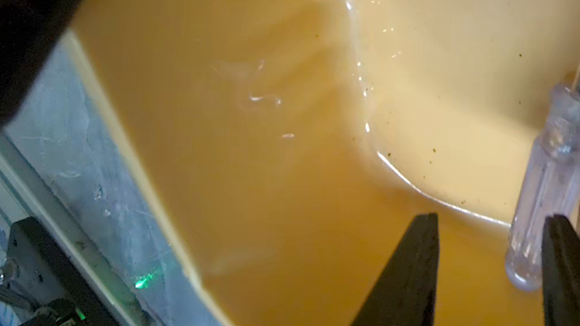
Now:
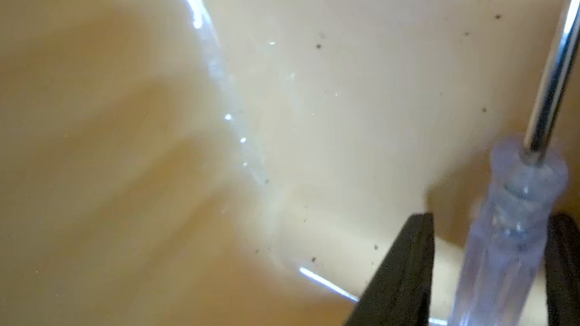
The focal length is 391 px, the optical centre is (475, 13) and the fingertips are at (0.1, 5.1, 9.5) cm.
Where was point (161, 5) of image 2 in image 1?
out of view
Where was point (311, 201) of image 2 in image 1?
[395, 108]
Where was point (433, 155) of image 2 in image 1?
[482, 83]
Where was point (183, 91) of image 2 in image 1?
[328, 15]
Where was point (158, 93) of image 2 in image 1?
[313, 13]
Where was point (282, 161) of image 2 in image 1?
[380, 75]
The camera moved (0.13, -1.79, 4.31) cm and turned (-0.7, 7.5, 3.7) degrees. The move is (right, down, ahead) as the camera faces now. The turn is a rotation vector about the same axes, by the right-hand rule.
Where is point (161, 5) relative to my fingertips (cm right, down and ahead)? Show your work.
In image 1: out of view, so can't triangulate
Estimated depth ≈ 9.1 cm
Right of the camera = (x - centre x) * depth / focal length = (161 - 475) * 9.1 / 391 = -7.3 cm
Down from the camera = (y - centre y) * depth / focal length = (5 - 13) * 9.1 / 391 = -0.2 cm
From the fingertips = (right, down, depth) - fingertips = (-7.3, -0.2, 9.1) - (0.1, 5.1, 9.5) = (-7.4, -5.3, -0.4) cm
Would closing now pinch that exact spot? no
